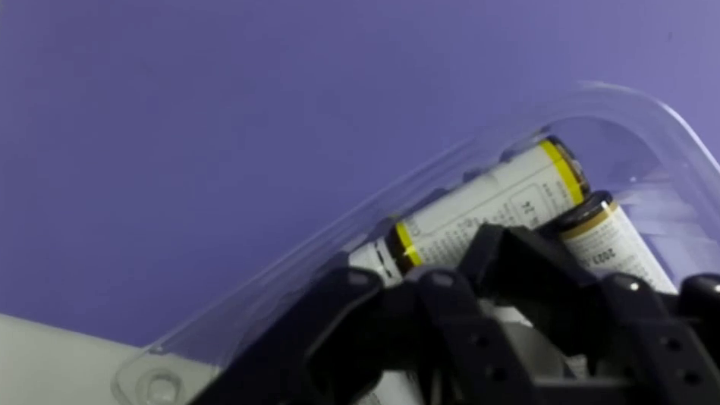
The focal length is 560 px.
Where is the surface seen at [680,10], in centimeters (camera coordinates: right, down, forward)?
(12.4, -7.5, 20.6)

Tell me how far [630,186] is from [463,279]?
11.3 centimetres

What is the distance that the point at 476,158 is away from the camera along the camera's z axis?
0.22 meters

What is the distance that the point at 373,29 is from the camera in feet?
0.72

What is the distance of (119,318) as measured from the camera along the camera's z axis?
239mm

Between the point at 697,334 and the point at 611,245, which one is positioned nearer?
the point at 697,334

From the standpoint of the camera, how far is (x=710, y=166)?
0.667ft

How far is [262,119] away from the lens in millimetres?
227

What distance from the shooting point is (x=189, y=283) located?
23.5 cm

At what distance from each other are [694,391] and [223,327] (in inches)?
7.27

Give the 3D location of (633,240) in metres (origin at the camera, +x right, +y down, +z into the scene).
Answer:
(0.095, 0.013, 0.186)

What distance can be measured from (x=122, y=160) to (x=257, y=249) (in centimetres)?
6.5

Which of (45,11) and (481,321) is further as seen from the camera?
(45,11)

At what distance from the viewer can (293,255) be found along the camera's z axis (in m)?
0.23

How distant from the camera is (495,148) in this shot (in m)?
0.22

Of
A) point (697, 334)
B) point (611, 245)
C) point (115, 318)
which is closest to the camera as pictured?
point (697, 334)

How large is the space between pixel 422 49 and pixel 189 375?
6.41 inches

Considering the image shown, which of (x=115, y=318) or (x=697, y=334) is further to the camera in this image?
(x=115, y=318)

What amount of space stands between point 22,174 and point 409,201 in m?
0.16

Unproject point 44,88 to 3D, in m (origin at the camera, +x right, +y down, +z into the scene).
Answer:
(-0.127, -0.046, 0.236)

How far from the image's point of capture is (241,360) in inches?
3.99

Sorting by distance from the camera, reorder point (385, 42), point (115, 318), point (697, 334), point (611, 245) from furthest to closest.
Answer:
point (115, 318) > point (385, 42) > point (611, 245) > point (697, 334)

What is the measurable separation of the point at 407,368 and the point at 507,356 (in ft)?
0.12
